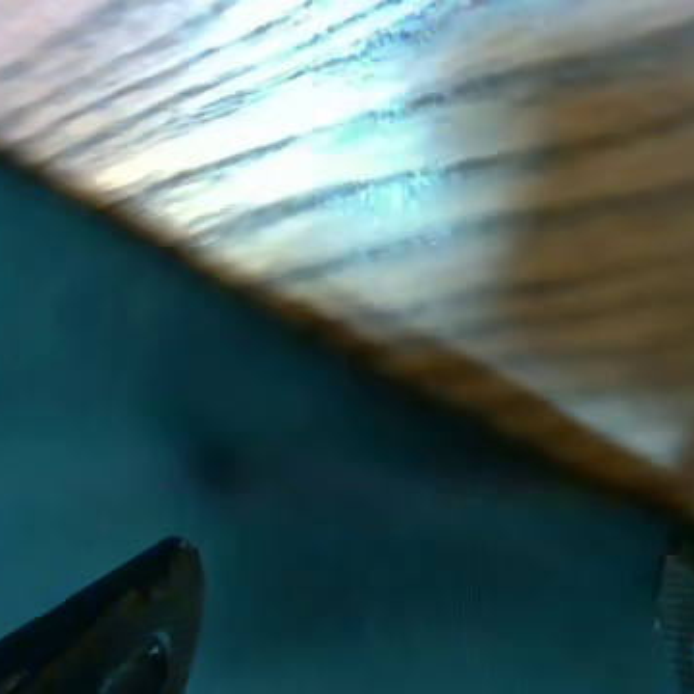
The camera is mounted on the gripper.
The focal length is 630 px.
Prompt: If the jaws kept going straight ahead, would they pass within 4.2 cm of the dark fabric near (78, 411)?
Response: nope

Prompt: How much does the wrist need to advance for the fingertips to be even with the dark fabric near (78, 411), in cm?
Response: roughly 2 cm

